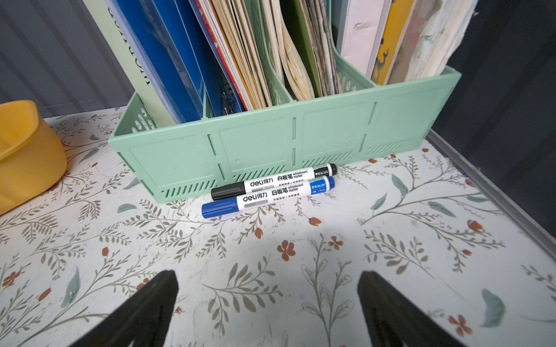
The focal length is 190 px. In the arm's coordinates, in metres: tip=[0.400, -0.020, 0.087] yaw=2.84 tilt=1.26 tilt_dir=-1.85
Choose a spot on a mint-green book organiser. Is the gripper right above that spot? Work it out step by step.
Mint-green book organiser: pixel (369, 122)
Spot straight below the gripper: (278, 318)
Gap right in the picture ~ 0.104 m
Gap up in the picture ~ 0.147 m
Picture right, in the arm's axes = (cos(yaw), sin(yaw)) = (cos(2.84), sin(2.84)) = (-0.955, 0.297)
Picture up, in the arm's axes = (-sin(yaw), cos(yaw)) = (-0.297, -0.955)
Move = gap right * picture right + gap up * picture up = 0.104 * (-0.955, 0.297) + 0.147 * (-0.297, -0.955) = (-0.143, -0.109) m
New position = tip + move = (0.400, -0.020) + (-0.143, -0.109) = (0.257, -0.129) m
Length of the move = sqrt((-0.143)**2 + (-0.109)**2) = 0.180 m
Lined up (within 0.02 m)? 0.180 >= 0.02, so no
